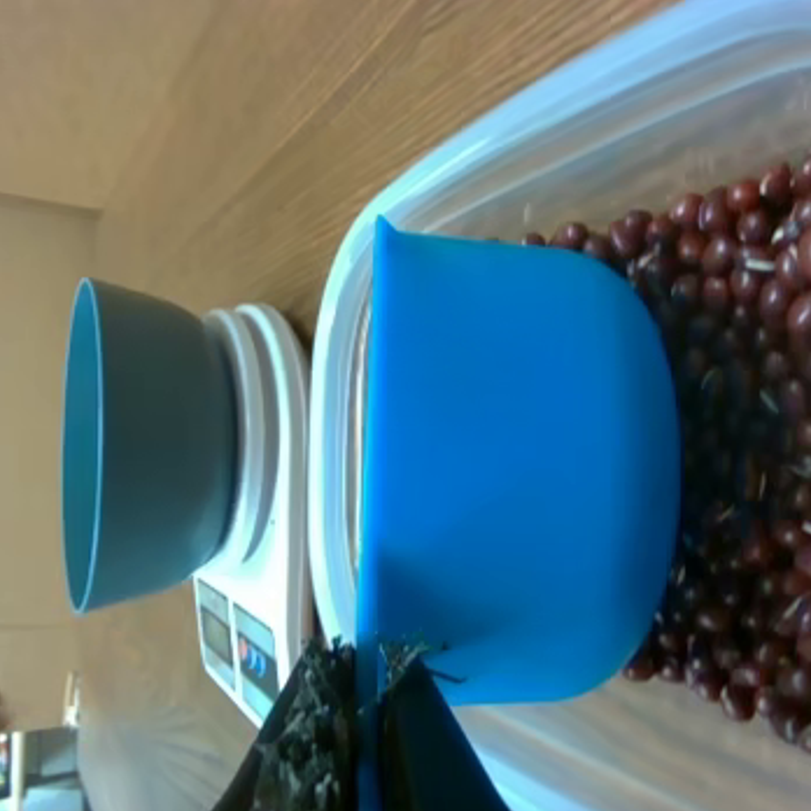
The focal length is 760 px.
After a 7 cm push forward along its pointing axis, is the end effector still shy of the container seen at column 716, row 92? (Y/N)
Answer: N
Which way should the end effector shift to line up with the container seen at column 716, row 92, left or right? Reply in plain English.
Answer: My answer: right.
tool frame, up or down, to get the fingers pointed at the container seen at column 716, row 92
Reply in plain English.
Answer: It's up in the gripper's frame.
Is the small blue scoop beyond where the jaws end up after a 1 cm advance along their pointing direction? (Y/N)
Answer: Y
